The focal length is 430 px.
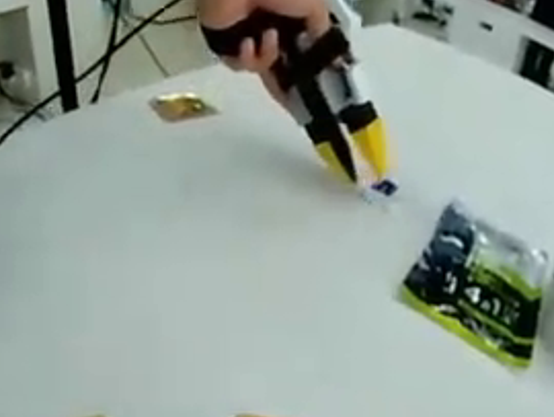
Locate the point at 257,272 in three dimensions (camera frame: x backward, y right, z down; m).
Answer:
(-0.305, -0.013, 0.045)

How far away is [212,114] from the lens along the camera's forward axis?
1.615 ft

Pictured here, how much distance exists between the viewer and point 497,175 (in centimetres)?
49.2

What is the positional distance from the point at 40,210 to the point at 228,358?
201 mm

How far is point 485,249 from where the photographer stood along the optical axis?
1.198ft

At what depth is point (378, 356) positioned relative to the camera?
10.41 inches

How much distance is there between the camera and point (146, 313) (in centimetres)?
26.0

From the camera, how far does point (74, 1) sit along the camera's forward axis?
1679mm

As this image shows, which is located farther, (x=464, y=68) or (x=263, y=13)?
(x=464, y=68)

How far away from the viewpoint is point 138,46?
2932 mm

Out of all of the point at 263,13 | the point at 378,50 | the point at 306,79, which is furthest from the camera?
the point at 378,50

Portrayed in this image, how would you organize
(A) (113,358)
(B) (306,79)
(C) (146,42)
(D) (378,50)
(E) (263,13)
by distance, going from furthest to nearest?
(C) (146,42), (D) (378,50), (B) (306,79), (E) (263,13), (A) (113,358)

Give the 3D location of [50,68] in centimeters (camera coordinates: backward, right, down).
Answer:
(-173.6, -101.2, -66.9)

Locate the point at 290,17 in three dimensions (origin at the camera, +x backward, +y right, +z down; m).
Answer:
(-0.320, 0.017, -0.149)

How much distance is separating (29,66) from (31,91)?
13.6 centimetres

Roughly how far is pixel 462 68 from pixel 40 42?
1696mm

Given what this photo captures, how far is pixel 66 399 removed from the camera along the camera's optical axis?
20.1 cm

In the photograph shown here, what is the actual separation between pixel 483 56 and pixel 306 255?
2.245m

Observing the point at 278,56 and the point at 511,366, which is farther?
the point at 278,56

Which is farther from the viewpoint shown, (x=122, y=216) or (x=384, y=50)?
(x=384, y=50)

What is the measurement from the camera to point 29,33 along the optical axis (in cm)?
159.5

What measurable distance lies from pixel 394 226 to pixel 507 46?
7.113ft

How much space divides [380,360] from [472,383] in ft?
0.233
